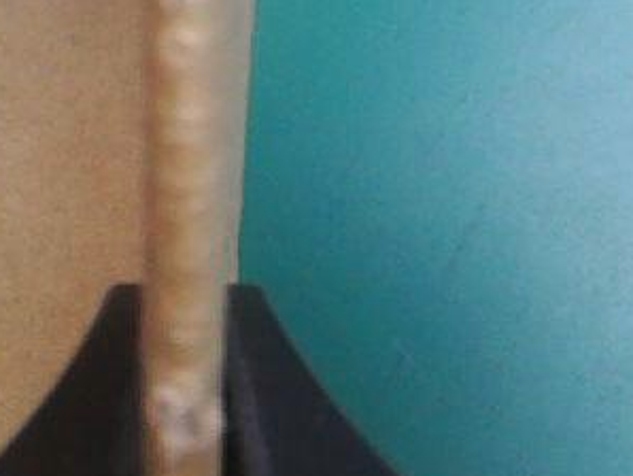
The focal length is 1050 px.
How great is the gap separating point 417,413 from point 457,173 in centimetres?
8.2

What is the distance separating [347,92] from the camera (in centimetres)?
39.2

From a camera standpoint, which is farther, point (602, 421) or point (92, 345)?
point (602, 421)

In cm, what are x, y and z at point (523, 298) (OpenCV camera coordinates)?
(6.7, 1.9, 36.7)

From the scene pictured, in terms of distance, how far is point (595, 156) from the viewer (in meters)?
0.369

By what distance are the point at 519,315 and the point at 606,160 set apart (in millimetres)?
59

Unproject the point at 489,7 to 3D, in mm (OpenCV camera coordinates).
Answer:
(63, -83, 384)

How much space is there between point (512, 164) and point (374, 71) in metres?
0.060

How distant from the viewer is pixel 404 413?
370 mm

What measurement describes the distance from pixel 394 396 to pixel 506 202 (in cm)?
7.6

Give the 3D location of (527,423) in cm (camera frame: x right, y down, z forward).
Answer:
(6.6, 5.8, 36.1)

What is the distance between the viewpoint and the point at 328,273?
383mm

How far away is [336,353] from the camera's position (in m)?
0.378

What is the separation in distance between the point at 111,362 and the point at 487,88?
0.299 m

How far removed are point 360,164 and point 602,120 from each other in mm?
83

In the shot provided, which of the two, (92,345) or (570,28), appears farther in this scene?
(570,28)

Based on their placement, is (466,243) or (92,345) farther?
(466,243)

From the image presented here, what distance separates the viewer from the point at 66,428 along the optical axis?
8.8 centimetres

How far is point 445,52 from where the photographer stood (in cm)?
38.6

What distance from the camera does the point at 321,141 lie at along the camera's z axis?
0.391 m

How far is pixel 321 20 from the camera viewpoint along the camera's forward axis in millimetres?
398
